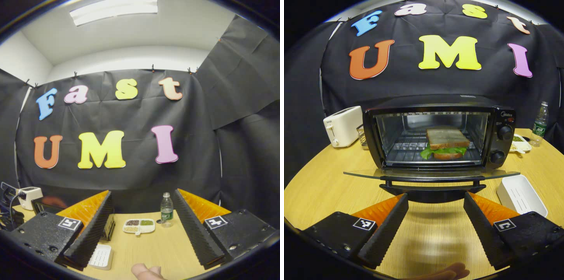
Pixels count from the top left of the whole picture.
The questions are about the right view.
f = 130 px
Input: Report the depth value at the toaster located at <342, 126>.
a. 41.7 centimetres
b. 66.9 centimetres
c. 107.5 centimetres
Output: a. 41.7 centimetres
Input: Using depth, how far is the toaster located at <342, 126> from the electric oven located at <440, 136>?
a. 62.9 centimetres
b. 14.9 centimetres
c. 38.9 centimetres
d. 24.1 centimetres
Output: c. 38.9 centimetres
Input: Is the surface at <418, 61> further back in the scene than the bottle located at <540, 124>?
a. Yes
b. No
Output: a. Yes
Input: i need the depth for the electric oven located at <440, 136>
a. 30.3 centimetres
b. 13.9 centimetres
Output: a. 30.3 centimetres
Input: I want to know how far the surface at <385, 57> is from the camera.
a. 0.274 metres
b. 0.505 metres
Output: b. 0.505 metres
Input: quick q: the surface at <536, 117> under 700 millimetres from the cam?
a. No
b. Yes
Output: b. Yes
